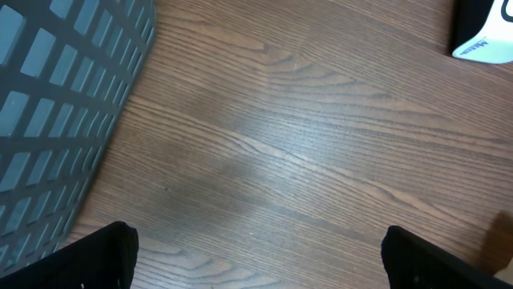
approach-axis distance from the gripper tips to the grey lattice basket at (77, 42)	0.110 m
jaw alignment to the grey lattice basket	left by 0.117 m, up by 0.058 m
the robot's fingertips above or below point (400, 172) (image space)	below
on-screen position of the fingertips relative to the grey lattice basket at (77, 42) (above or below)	below
